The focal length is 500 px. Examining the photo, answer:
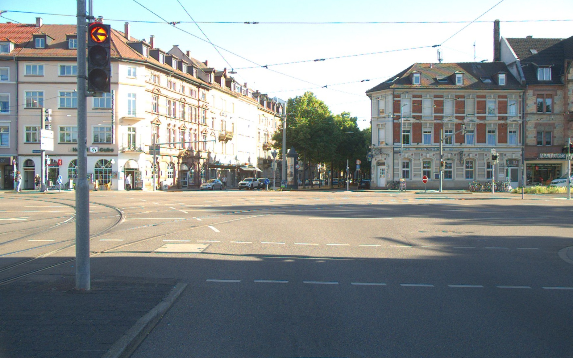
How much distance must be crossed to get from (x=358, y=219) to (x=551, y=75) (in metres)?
52.7

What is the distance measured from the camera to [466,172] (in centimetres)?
6208

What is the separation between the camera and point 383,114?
58844mm

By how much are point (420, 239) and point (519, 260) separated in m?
2.68

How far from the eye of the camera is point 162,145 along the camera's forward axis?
6282 centimetres

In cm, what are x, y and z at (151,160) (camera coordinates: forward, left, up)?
(6039, 1631, 216)

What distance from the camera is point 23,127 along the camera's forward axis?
57.0m

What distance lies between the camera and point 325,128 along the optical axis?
69408mm

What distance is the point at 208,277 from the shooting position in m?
7.23

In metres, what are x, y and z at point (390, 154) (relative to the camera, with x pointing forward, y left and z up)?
(57.83, -12.06, 2.70)

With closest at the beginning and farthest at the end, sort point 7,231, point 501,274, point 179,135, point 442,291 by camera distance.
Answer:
point 442,291, point 501,274, point 7,231, point 179,135

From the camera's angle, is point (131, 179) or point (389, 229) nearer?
point (389, 229)

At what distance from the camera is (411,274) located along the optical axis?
7.75 m

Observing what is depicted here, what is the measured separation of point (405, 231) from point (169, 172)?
55.6 m

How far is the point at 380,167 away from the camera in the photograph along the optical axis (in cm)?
5938

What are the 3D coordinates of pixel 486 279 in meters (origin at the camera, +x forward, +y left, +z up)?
(7.53, -3.01, -1.44)

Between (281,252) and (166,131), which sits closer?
(281,252)

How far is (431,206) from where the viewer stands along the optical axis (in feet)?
75.6

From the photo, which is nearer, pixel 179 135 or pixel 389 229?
pixel 389 229

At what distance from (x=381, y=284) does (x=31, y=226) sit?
33.9 ft

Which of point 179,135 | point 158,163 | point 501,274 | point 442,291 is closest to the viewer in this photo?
point 442,291

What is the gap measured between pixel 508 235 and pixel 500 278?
18.9 feet

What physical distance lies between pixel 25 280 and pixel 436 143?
182ft
